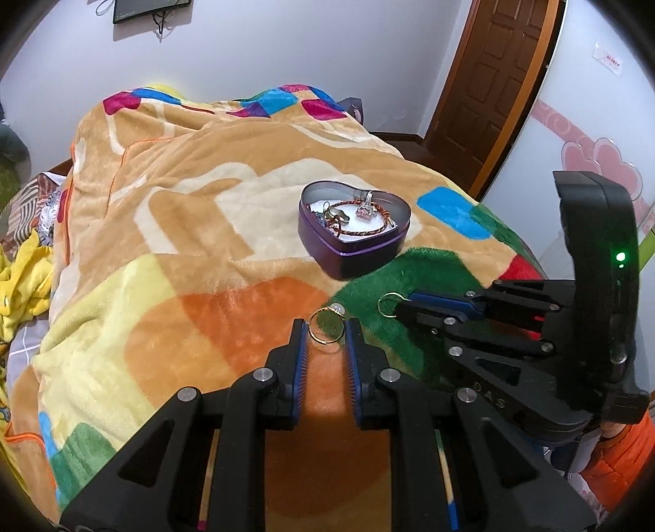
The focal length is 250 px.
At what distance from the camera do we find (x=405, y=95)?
5.312 feet

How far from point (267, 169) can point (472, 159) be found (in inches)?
75.56

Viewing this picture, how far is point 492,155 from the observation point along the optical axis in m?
0.93

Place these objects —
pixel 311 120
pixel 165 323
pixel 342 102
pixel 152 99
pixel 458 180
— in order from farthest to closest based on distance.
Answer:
pixel 458 180 > pixel 342 102 > pixel 311 120 > pixel 152 99 > pixel 165 323

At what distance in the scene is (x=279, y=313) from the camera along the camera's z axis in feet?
0.53

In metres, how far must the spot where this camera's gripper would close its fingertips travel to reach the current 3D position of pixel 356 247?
0.07

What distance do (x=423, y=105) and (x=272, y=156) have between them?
2.14 metres

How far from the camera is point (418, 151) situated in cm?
192.8

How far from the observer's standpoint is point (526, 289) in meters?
0.13

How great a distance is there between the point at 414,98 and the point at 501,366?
2220mm

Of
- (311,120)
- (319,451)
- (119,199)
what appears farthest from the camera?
(311,120)

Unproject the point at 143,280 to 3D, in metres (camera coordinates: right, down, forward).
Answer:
(-0.116, 0.010, 0.127)

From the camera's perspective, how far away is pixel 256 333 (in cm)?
13.3

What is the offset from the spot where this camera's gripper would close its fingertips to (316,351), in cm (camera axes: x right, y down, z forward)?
(-0.6, 1.3, 0.2)

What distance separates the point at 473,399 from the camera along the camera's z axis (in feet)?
0.20

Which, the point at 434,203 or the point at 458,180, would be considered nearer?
the point at 434,203

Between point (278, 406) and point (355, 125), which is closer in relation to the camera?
point (278, 406)

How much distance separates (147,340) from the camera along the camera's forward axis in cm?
9.9

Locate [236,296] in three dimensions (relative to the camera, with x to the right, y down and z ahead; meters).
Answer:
(-0.062, 0.022, 0.160)

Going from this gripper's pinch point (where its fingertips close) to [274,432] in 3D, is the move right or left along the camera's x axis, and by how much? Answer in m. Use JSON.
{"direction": "left", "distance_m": 0.024}

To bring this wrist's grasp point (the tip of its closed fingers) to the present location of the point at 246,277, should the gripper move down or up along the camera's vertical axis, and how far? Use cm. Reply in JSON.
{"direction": "up", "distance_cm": 2.5}

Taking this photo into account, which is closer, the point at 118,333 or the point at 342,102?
the point at 118,333

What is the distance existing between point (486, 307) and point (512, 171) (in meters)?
1.17

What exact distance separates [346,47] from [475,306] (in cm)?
168.1

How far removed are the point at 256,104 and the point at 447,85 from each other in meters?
1.80

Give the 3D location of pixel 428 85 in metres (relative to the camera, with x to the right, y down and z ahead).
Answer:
(0.840, -1.495, 1.594)

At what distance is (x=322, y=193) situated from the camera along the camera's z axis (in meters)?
0.24
